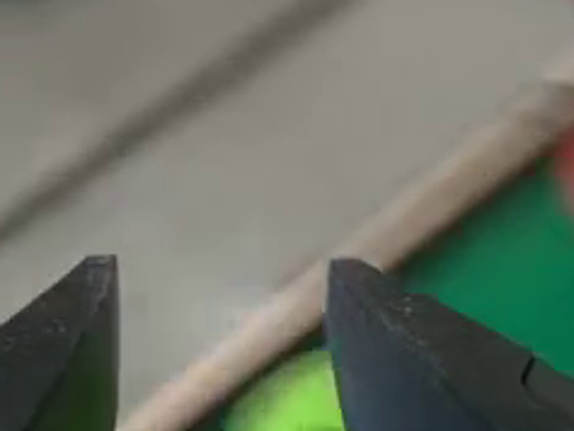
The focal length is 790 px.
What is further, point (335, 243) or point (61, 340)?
point (335, 243)

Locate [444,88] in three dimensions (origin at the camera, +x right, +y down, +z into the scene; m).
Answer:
(0.323, -0.271, 1.717)

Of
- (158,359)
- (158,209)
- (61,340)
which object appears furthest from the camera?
(158,209)

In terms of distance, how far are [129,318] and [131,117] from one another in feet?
1.854

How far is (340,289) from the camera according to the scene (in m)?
0.102

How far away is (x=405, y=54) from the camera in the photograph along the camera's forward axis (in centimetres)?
180.3

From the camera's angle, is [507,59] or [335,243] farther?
[507,59]

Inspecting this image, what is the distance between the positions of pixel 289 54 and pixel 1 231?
2.643ft

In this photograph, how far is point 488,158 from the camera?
0.576 meters

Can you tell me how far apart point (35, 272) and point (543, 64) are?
3.807 ft

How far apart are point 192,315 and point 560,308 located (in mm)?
1076

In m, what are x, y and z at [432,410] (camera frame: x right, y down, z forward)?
(0.013, 0.018, 0.078)

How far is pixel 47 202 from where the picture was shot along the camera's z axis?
70.73 inches

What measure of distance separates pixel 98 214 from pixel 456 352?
171.3 centimetres

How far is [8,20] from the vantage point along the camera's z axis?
2.247 meters

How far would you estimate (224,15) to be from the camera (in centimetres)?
203.9

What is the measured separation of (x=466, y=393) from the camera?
73 millimetres

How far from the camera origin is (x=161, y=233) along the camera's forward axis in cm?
166.6

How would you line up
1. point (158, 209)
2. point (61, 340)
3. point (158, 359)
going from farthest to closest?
point (158, 209) > point (158, 359) > point (61, 340)

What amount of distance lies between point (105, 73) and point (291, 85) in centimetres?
52.4

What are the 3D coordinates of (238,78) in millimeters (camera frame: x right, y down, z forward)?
(-122, -331, 1889)

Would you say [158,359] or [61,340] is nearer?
[61,340]

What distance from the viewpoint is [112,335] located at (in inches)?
3.37
